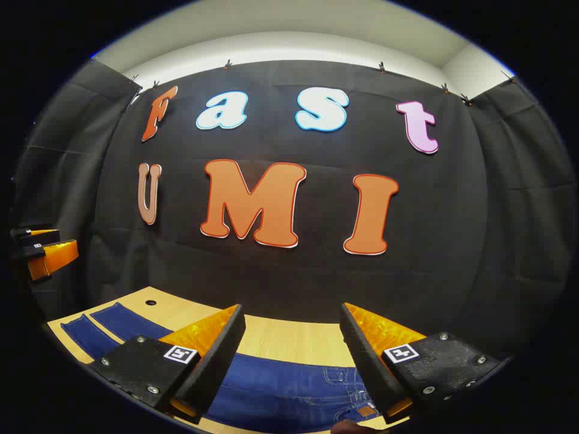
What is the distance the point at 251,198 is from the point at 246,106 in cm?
44.3

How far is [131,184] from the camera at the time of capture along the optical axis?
686 millimetres

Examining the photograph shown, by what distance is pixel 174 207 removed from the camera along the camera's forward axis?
664 millimetres

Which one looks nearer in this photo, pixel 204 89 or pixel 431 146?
pixel 431 146

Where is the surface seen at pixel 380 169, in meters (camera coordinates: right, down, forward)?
(0.322, -0.194, 0.607)

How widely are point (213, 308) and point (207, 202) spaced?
526mm

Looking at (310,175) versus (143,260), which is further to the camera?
(143,260)

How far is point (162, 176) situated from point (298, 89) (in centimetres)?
69.8

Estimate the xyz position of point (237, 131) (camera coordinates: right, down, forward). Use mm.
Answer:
(-198, -370, 650)

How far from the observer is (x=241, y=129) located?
649 millimetres

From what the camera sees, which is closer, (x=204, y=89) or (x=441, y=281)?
(x=441, y=281)

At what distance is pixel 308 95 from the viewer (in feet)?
2.066

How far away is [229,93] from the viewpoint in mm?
659

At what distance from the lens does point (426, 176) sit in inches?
23.46

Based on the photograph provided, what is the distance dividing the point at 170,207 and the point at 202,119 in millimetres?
446

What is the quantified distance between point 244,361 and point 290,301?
0.328 meters

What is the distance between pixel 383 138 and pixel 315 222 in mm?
445

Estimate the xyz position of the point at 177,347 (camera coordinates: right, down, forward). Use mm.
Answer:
(-56, 74, 62)

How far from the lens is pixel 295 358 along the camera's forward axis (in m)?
0.447

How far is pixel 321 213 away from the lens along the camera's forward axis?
620mm

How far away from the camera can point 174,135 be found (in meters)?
0.664
